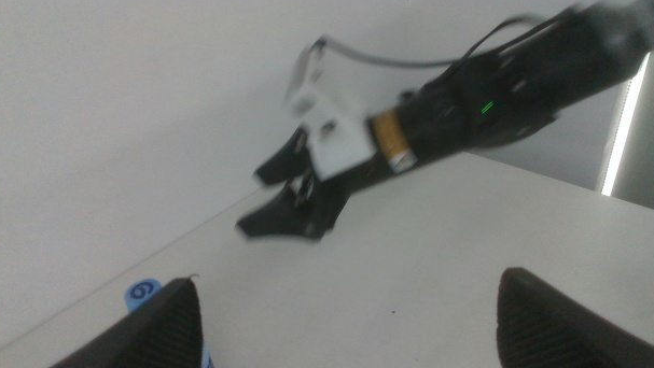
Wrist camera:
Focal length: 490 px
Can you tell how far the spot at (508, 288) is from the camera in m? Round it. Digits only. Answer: 0.11
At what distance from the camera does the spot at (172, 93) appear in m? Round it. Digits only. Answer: 0.66
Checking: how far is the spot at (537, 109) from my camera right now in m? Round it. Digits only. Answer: 0.33
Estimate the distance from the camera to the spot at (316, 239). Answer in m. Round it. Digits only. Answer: 0.40
